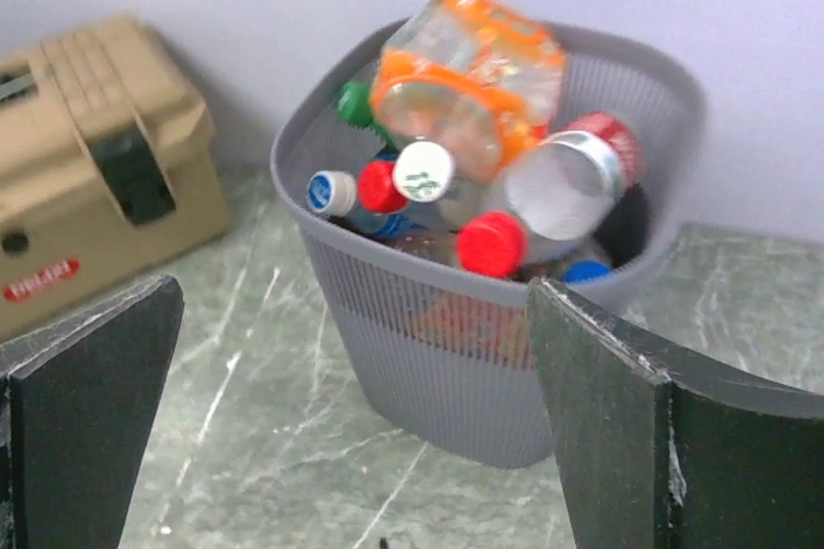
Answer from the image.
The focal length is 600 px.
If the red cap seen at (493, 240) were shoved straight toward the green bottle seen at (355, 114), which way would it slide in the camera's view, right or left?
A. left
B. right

A

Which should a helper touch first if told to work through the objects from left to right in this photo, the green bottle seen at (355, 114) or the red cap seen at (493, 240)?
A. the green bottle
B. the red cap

A

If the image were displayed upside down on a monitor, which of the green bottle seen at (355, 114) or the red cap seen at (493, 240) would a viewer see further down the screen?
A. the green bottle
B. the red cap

A

